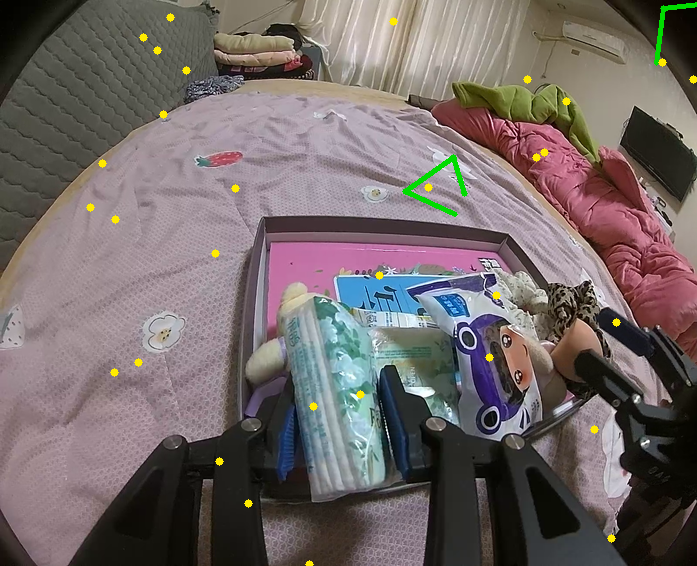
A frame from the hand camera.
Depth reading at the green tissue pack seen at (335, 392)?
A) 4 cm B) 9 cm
B
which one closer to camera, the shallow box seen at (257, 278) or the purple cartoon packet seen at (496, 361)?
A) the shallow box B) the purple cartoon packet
B
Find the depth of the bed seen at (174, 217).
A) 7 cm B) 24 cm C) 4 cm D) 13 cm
B
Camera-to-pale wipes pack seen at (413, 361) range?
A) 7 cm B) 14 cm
B
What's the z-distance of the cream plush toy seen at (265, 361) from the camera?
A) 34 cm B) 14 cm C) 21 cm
B
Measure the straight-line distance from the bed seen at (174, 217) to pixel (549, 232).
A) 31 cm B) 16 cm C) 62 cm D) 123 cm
C
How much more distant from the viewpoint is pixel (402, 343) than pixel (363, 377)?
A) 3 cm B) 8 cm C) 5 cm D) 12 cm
C
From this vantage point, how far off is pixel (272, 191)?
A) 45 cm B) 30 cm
B
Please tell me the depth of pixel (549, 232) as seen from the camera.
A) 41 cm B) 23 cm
A
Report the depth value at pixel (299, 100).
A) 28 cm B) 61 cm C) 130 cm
B
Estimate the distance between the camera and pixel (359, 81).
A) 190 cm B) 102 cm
A
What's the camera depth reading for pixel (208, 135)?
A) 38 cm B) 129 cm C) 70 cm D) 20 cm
A
